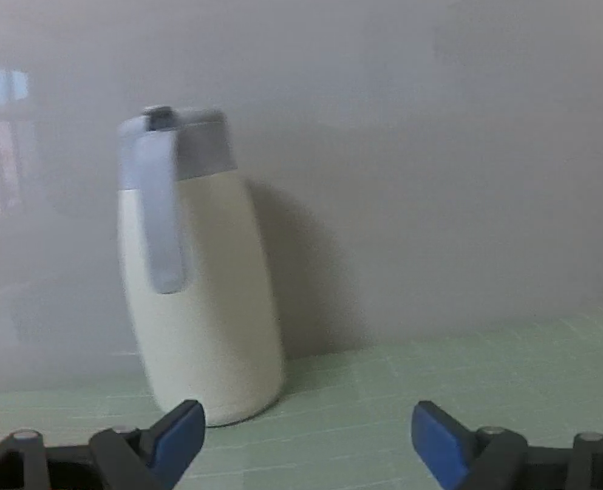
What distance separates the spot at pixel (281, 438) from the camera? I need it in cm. 33.8
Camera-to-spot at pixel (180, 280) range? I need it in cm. 28.5
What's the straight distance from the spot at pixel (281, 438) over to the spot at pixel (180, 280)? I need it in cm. 15.4
